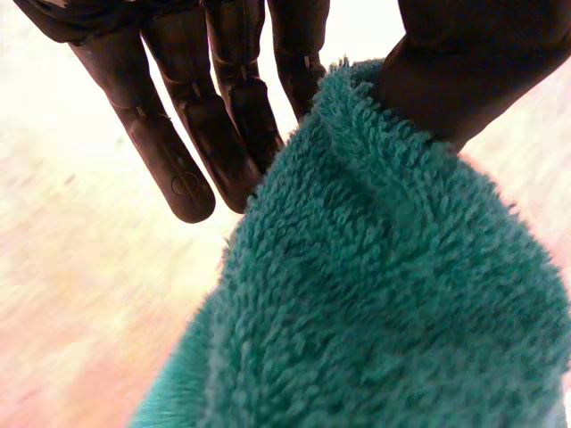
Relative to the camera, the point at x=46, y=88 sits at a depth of 627 mm.
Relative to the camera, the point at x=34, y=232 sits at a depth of 542 mm.
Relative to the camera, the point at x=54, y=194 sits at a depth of 566 mm.
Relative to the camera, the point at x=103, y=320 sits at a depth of 514 mm.
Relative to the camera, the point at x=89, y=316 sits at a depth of 514 mm.
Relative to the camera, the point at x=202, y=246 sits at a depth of 573 mm.
